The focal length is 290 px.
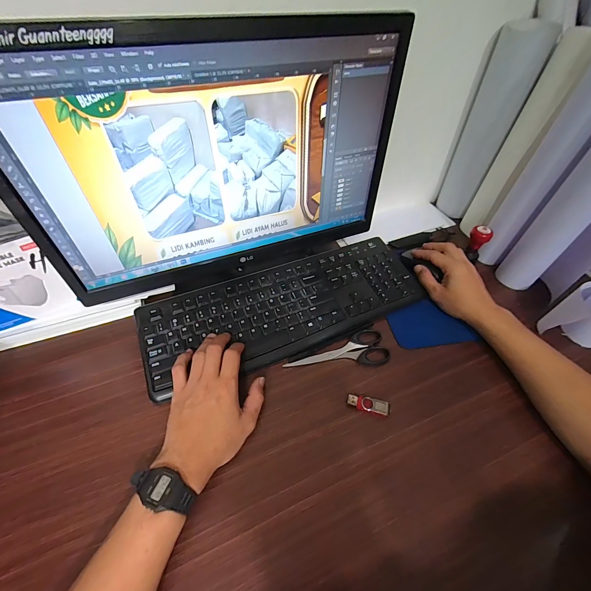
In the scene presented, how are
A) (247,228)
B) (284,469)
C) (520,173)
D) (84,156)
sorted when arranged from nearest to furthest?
(84,156) → (284,469) → (247,228) → (520,173)

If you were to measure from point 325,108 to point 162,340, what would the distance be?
36.0cm

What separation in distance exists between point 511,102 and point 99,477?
779 millimetres

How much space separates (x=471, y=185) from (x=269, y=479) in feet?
2.105

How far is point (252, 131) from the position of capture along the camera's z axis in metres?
0.324

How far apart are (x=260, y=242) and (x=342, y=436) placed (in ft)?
0.929

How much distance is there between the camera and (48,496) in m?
0.313

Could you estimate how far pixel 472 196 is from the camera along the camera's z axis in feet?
2.003

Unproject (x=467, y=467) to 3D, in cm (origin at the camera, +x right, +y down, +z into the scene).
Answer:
(20.8, 20.7, 35.5)

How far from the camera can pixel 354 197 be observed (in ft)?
1.463

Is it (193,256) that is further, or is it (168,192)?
(193,256)

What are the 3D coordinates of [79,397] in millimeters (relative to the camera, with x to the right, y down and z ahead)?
(-286, 135, 390)

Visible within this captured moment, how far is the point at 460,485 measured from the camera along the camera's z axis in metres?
0.350

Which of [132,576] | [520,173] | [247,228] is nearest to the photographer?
[132,576]

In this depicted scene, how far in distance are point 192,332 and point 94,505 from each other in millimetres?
212

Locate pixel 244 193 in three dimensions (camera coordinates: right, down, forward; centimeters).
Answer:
(-6.4, -12.8, 37.0)

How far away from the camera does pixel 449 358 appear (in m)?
0.426

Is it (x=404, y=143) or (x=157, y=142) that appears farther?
(x=404, y=143)

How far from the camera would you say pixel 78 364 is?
0.426 m

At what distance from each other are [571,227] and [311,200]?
390 millimetres

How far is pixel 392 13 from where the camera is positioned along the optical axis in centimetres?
30.8

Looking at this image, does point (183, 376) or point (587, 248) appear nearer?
point (183, 376)

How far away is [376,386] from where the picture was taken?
1.325ft
